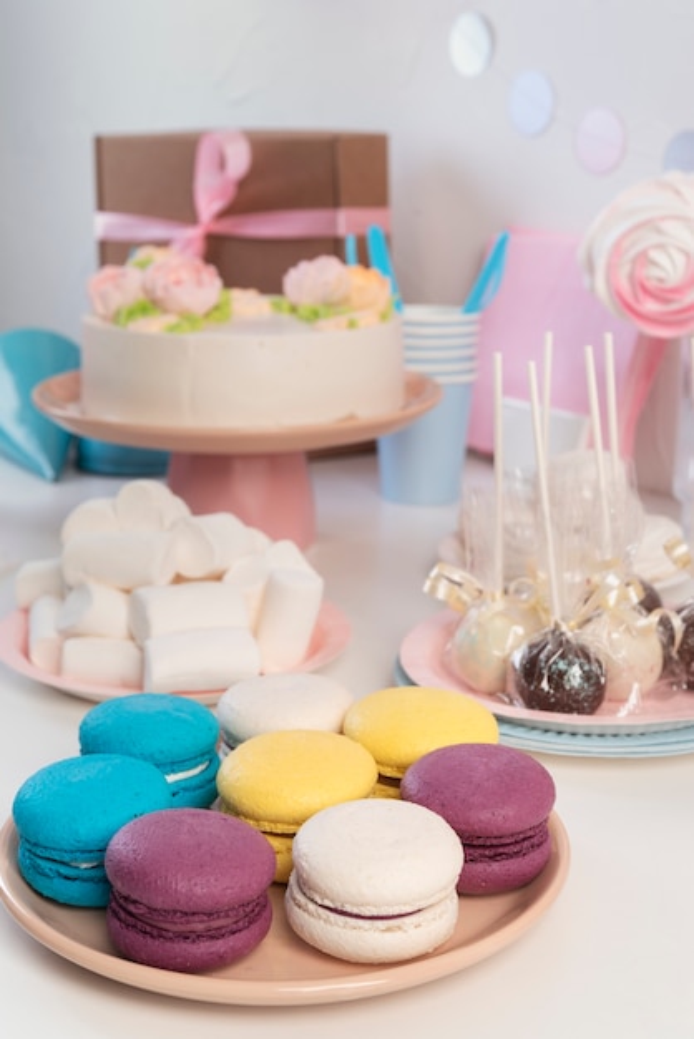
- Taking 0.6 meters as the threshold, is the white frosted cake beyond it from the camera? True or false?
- true
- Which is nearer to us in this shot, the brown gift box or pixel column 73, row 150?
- the brown gift box
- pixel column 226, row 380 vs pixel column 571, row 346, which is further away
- pixel column 571, row 346
